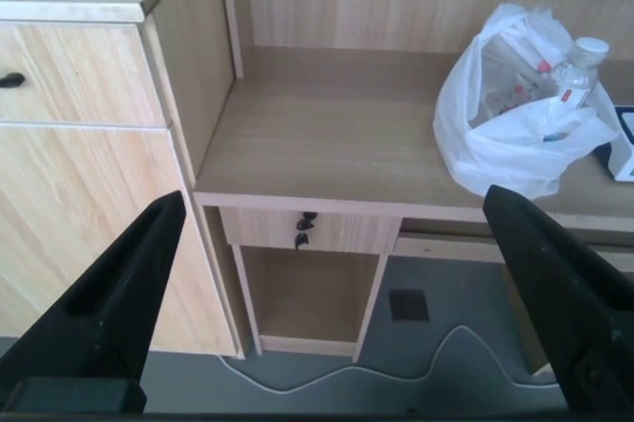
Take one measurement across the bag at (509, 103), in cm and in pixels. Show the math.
True size ~ 20.6 cm
Edges: (464, 54), (566, 166)
Size in the image = sqrt((566 - 464)**2 + (166 - 54)**2) = 151 px
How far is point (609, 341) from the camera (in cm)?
7.4
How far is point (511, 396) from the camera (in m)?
0.96
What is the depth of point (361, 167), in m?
0.57
